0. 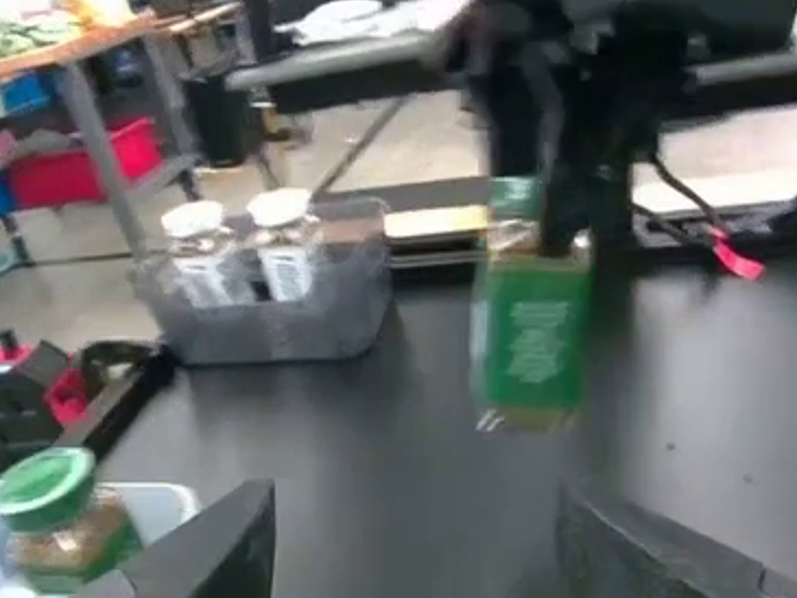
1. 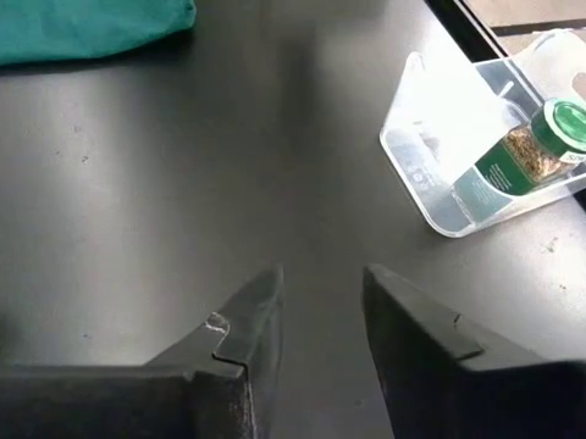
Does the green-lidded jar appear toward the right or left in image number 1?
Right
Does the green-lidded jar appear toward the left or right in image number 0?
Left
